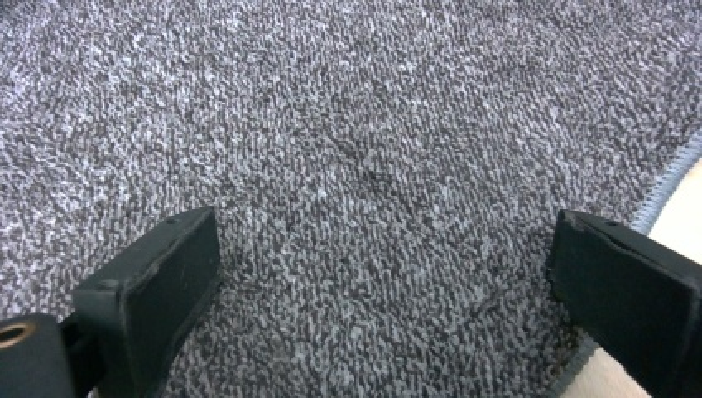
Check whether the spot at (x=351, y=228) lies at a greater depth than the spot at (x=171, y=241). Return a boolean.
Answer: true
how far is the spot at (x=351, y=228) from the spot at (x=595, y=20) in real life
Answer: ~11.4 centimeters
What's the camera's distance to the spot at (x=307, y=204)?
Answer: ~9.5 centimeters
depth of the spot at (x=121, y=163)
Answer: ~10.0 centimeters
The spot at (x=595, y=20) closer than 23 centimeters to the lens? Return a boolean.
Answer: true
Tell me the distance between the spot at (x=307, y=204) and the spot at (x=121, y=163).
Answer: ~5.4 centimeters
what depth is the spot at (x=492, y=198) at
Answer: ~9.6 centimeters
